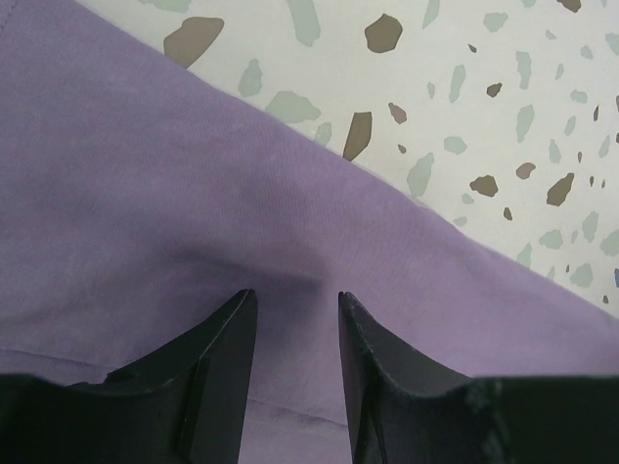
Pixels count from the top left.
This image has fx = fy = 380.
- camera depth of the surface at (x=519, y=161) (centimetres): 20
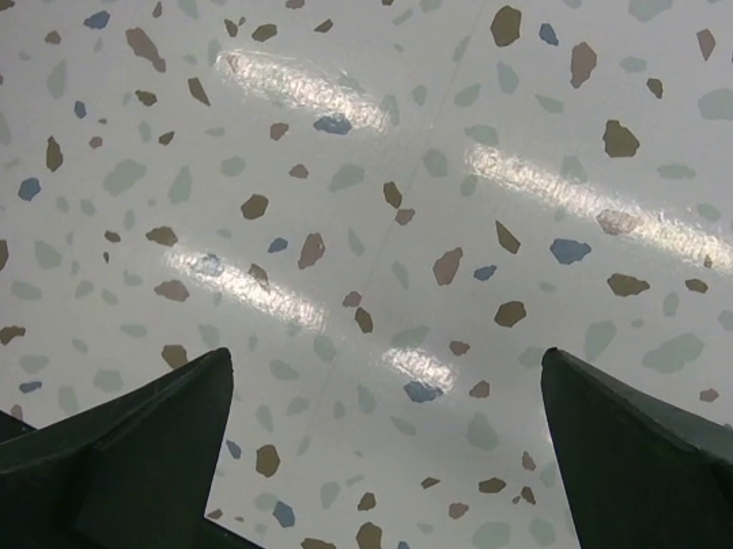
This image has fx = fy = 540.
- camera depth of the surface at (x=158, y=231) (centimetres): 30
